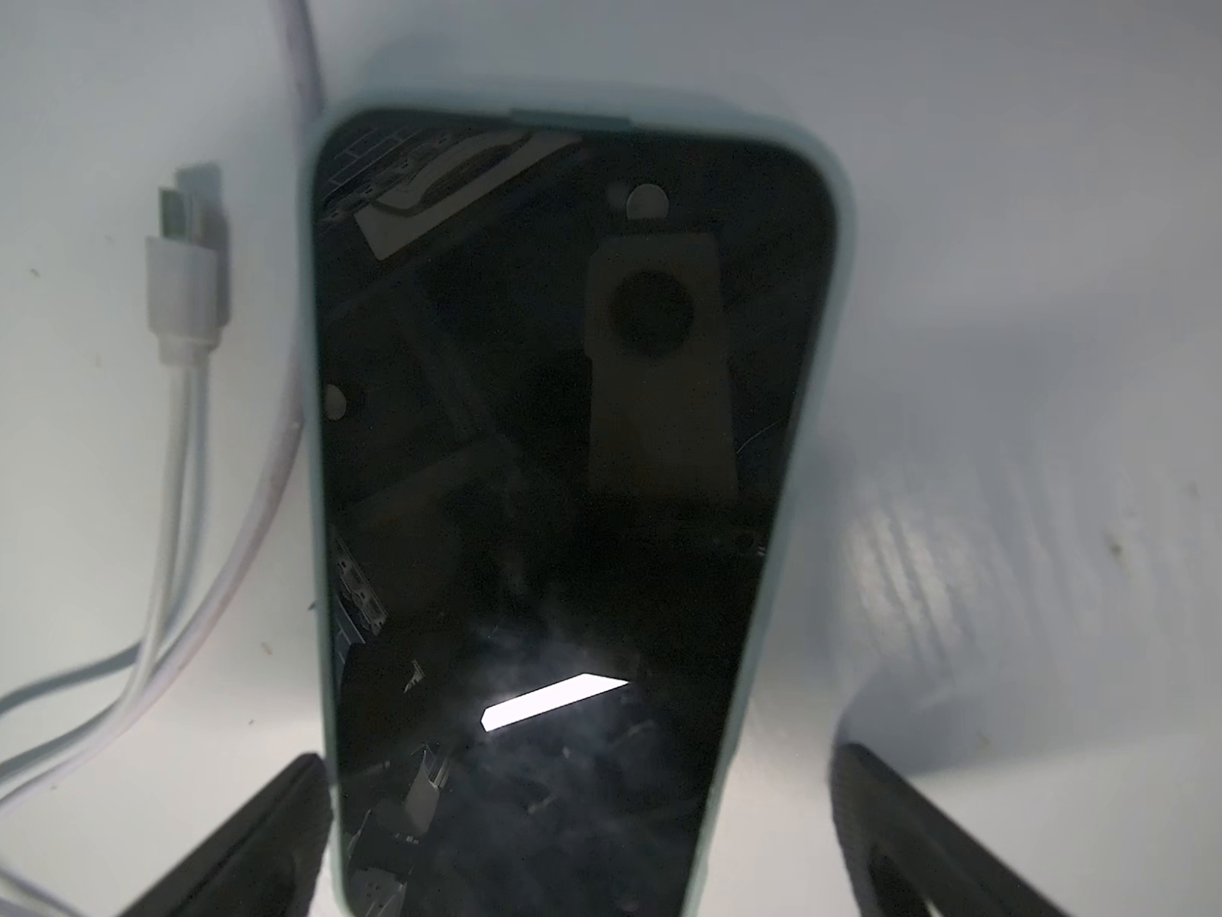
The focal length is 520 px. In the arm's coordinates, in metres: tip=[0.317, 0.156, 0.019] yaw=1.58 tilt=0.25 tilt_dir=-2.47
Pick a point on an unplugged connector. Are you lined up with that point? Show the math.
Unplugged connector: pixel (181, 270)
Where the gripper would land: (571, 753)
Error right in the image ≈ -0.067 m
Error up in the image ≈ 0.081 m
Image right, in the arm's axes = (cos(yaw), sin(yaw)) = (cos(1.58), sin(1.58)) = (-0.009, 1.000)
Image up, in the arm's axes = (-sin(yaw), cos(yaw)) = (-1.000, -0.009)
Move = error right × image right + error up × image up = -0.067 × (-0.009, 1.000) + 0.081 × (-1.000, -0.009) = (-0.080, -0.068) m
Goal = tip + move = (0.317, 0.156) + (-0.080, -0.068) = (0.237, 0.088) m
Length of the move = √((-0.080)² + (-0.068)²) = 0.105 m
Lined up (within 0.02 m)? 0.105 ≥ 0.02, so no
